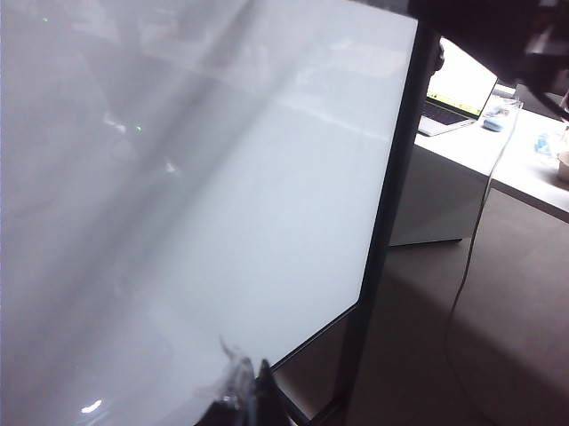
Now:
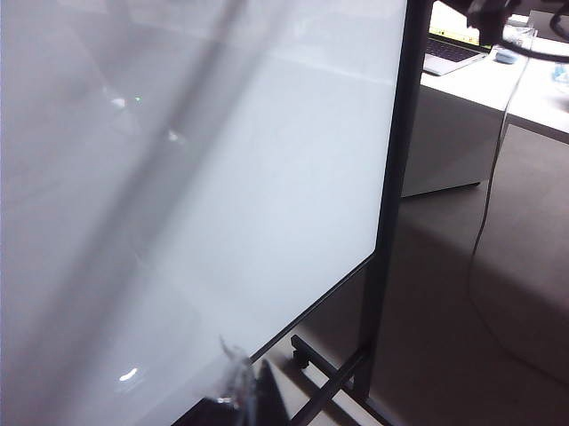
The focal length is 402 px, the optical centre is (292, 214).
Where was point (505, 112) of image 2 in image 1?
[489, 177]
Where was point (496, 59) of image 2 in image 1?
[484, 125]
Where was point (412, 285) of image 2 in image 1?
[390, 336]
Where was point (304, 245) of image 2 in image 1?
[290, 291]
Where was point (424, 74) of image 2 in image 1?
[417, 134]
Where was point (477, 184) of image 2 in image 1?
[459, 240]
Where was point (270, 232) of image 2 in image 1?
[259, 276]
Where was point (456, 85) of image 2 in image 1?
[445, 147]
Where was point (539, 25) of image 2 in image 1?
[525, 98]
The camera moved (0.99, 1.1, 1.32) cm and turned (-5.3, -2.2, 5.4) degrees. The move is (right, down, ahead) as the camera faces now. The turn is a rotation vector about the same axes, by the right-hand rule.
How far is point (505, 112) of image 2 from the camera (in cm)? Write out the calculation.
In image 1: (489, 177)
Lens distortion: small
Corrected for the turn = (489, 177) rotated by (5.3, 2.2, -5.4) degrees = (505, 118)
Shift in y = 118 - 112 = 6 px, too small to triangulate
Depth ≈ 94.9 cm
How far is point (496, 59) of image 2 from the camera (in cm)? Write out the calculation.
In image 1: (484, 125)
Lens distortion: small
Corrected for the turn = (484, 125) rotated by (5.3, 2.2, -5.4) degrees = (497, 63)
Shift in y = 63 - 59 = 4 px, too small to triangulate
Depth ≈ 119.8 cm
